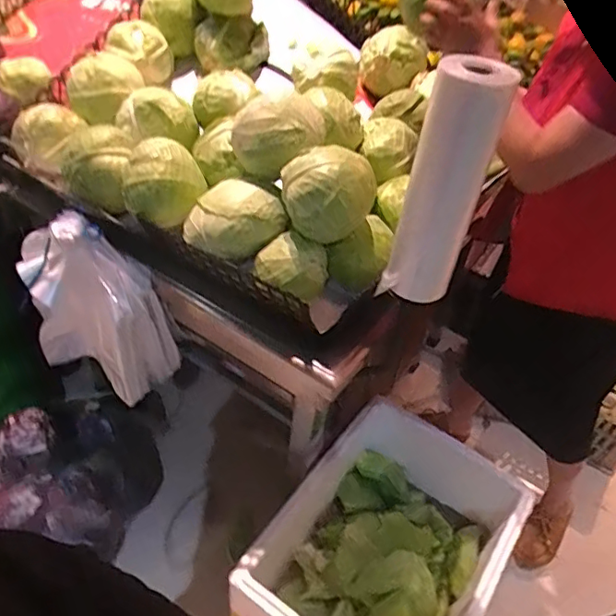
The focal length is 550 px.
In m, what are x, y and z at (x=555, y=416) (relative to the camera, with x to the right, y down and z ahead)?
(0.591, 0.259, 1.308)

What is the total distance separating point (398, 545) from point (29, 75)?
1355mm

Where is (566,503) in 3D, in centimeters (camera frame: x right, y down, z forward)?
(66.6, 50.2, 141.0)

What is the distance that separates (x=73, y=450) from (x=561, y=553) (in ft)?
4.347

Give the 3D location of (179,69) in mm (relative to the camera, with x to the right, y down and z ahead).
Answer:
(-283, -523, 1203)

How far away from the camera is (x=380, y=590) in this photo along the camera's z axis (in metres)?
1.220

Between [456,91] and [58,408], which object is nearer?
[456,91]

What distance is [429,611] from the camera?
1233 millimetres

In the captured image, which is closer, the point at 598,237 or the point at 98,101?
the point at 598,237

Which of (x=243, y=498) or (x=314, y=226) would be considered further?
(x=243, y=498)

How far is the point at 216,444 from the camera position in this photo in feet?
5.249

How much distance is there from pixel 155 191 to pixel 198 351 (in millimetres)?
433

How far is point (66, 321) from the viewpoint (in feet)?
3.862

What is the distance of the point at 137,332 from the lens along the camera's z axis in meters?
1.133

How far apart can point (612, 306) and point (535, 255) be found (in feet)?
0.597

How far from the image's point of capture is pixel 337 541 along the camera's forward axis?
1.392m

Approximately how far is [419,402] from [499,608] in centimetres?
66.4

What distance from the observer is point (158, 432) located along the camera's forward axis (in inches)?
63.72

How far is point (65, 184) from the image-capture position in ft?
3.544

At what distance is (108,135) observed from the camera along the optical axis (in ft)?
3.343

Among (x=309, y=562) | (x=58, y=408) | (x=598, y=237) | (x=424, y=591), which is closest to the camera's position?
(x=598, y=237)

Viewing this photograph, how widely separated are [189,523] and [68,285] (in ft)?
2.544

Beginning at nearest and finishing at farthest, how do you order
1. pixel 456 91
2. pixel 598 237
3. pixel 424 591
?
pixel 456 91 < pixel 598 237 < pixel 424 591
